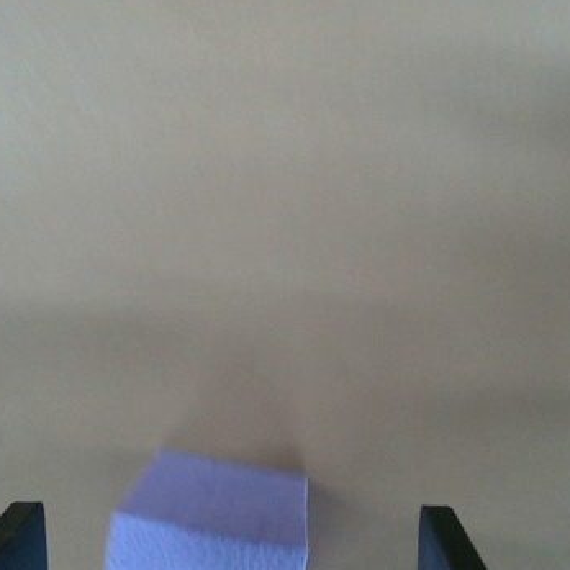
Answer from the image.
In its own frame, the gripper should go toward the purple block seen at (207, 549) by 8 mm to the left and 10 mm down.
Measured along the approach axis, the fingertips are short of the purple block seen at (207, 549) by 15 mm.
